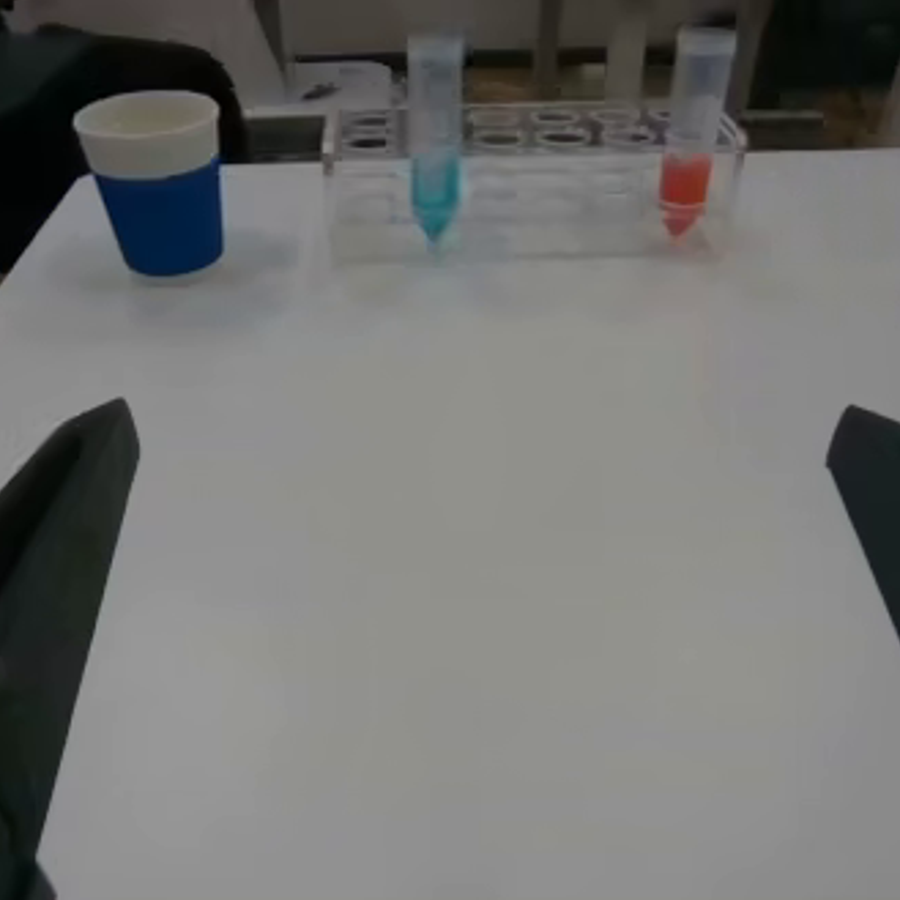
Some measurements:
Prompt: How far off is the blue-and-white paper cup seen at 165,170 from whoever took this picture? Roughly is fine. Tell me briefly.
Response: The blue-and-white paper cup seen at 165,170 lies at roughly 0.47 metres from the camera.

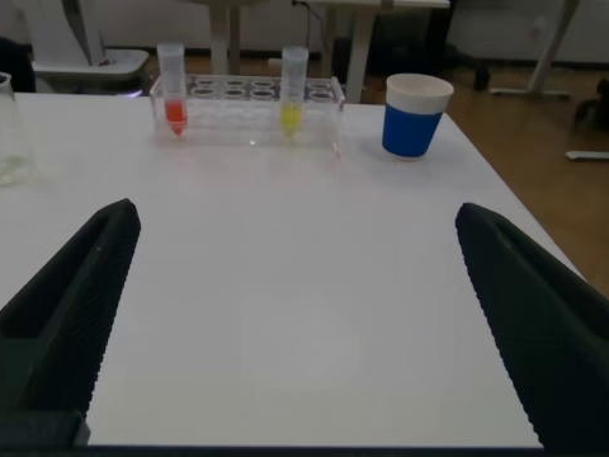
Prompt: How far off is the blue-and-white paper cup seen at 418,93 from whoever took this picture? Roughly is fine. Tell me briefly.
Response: The blue-and-white paper cup seen at 418,93 lies at roughly 0.51 metres from the camera.

